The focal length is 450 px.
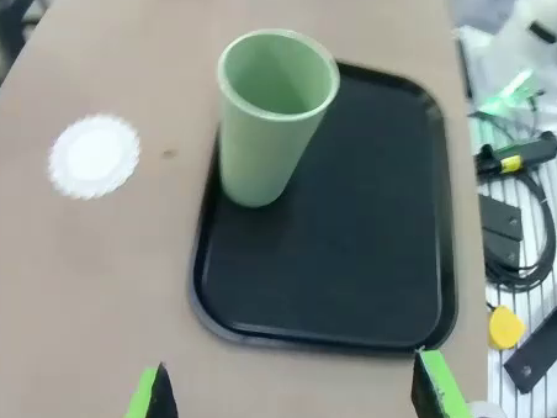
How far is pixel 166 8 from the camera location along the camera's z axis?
21.56 inches

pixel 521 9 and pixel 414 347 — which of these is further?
pixel 521 9

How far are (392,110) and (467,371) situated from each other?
0.312m

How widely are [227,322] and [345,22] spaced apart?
43.4 centimetres

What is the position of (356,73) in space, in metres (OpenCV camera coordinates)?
(0.096, -0.169, 0.533)

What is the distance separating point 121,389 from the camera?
0.349m

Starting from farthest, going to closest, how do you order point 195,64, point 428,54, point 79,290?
1. point 428,54
2. point 195,64
3. point 79,290

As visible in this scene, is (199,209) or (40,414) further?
(199,209)

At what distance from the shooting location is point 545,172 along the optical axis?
2.397 ft

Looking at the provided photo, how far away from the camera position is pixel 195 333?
0.381 meters

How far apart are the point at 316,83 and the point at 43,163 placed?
11.55 inches

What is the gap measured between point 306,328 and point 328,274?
58 millimetres

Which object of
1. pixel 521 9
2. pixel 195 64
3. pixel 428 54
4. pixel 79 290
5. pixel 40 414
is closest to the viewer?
pixel 40 414

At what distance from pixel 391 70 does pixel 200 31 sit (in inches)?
9.92

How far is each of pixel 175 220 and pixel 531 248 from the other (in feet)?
1.848

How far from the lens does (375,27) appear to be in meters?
0.591

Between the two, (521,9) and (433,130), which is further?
(521,9)

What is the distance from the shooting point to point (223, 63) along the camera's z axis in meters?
0.309

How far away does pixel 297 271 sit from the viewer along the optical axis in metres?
0.418

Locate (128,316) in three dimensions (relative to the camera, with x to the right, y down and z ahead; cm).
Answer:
(-13.4, 9.5, 37.8)

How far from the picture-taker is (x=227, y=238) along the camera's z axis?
42.0 cm

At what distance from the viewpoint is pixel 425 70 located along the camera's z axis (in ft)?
1.869

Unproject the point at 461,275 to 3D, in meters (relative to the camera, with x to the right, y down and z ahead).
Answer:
(0.194, 0.070, 0.444)
